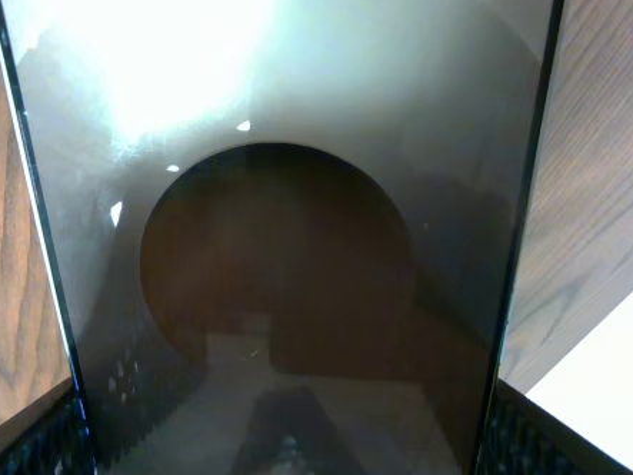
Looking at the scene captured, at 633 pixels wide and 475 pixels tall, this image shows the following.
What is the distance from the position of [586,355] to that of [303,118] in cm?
54.1

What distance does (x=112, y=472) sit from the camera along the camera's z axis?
0.295ft

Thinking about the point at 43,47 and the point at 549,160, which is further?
the point at 549,160

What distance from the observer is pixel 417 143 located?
0.08 metres

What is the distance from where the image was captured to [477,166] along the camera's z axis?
0.251 feet

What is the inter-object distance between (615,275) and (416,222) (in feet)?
1.43

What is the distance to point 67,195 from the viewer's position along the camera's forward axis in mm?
75

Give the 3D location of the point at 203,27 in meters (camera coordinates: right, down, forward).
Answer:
(-0.017, -0.031, 0.067)

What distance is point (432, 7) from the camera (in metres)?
0.07

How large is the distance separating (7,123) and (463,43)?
174 mm

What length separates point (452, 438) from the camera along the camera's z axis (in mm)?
94

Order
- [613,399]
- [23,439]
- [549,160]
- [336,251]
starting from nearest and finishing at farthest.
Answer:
[23,439]
[336,251]
[549,160]
[613,399]

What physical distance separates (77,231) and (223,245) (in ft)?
0.08

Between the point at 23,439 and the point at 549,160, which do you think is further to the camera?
the point at 549,160

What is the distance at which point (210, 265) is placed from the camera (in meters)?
0.08

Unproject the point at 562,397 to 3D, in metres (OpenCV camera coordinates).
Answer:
(0.271, 0.176, 0.522)

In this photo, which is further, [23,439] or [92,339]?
[92,339]

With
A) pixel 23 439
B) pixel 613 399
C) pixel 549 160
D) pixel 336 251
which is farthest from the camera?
pixel 613 399

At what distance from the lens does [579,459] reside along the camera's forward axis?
6.5cm

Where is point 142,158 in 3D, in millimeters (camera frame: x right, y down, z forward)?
(-28, -13, 73)

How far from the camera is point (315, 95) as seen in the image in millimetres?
73

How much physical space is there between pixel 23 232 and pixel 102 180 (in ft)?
0.54

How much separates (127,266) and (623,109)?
0.30 metres
